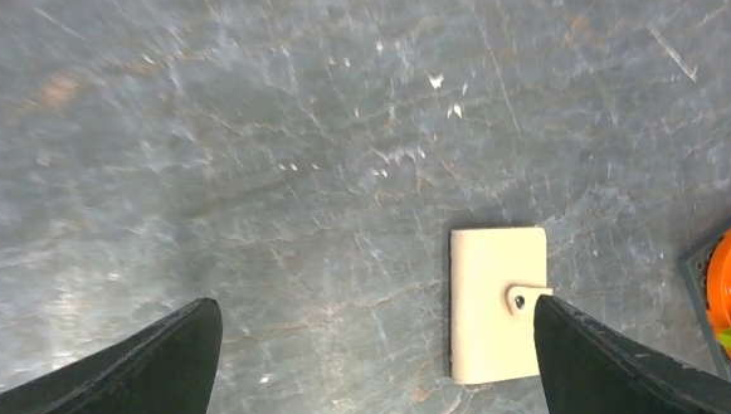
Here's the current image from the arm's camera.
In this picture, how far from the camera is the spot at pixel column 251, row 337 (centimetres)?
The spot at pixel column 251, row 337 sits about 32.9 centimetres away.
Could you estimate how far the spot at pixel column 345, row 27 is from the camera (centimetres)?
Around 36.1 centimetres.
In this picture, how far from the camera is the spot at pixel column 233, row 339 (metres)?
Maybe 0.325 metres.
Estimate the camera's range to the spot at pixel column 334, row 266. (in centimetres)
About 34.9 centimetres.
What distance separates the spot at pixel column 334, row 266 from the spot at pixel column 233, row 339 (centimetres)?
Just about 7.6 centimetres.
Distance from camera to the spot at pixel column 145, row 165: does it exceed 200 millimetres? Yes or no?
yes
